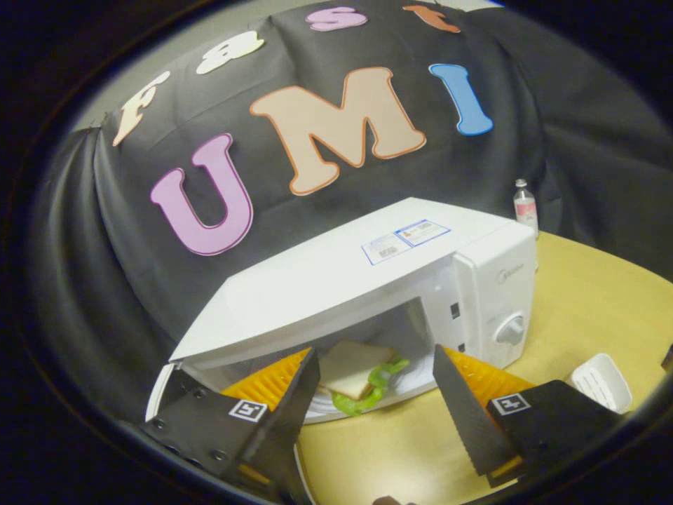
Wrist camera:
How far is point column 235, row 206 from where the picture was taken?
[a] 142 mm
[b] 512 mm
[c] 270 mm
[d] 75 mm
[b] 512 mm
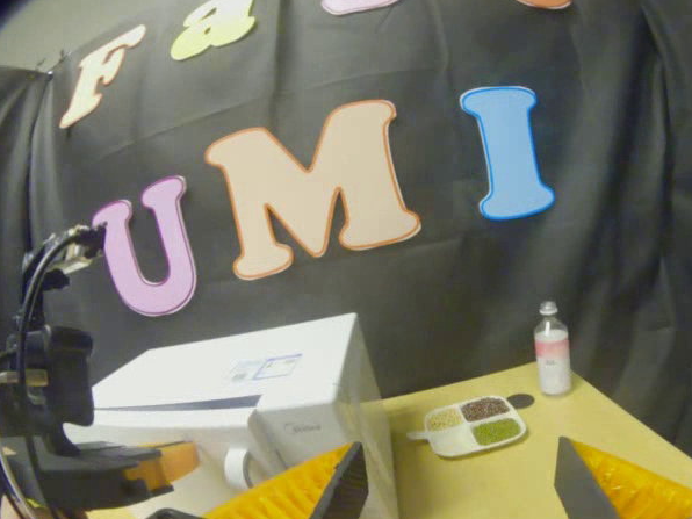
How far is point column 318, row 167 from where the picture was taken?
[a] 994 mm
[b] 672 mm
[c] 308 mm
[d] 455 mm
[b] 672 mm
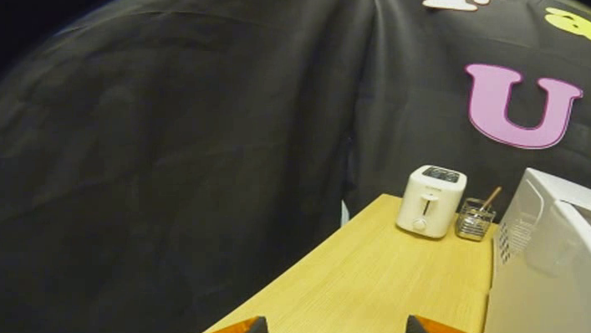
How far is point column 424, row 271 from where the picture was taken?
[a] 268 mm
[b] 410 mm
[b] 410 mm
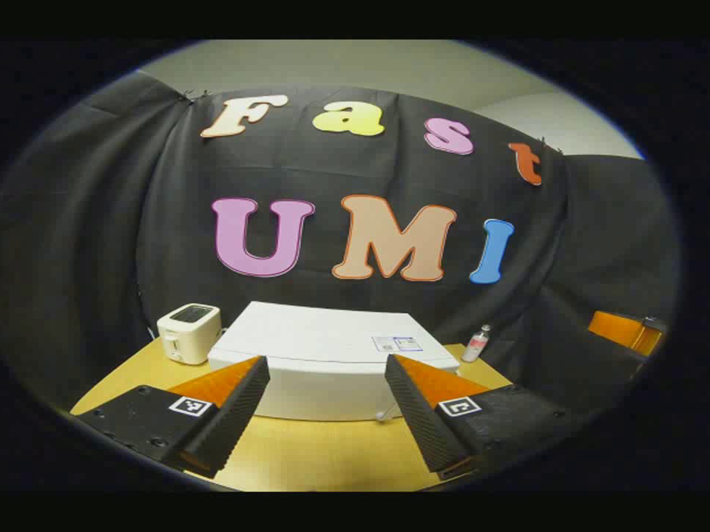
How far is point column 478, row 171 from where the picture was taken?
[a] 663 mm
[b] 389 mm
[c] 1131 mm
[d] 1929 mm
[a] 663 mm
